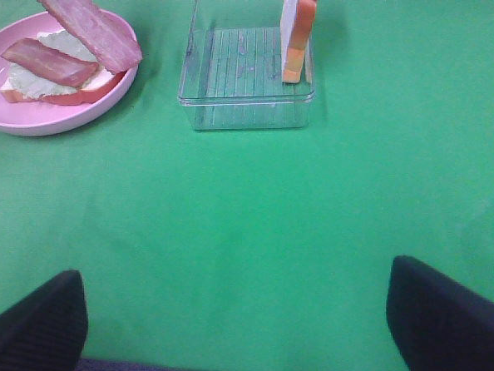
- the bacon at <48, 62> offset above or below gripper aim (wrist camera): Up: 34 mm.
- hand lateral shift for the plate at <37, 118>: Left: 201 mm.
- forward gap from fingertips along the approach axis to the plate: 357 mm.
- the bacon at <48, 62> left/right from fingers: Left: 190 mm.
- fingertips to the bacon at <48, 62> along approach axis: 382 mm.
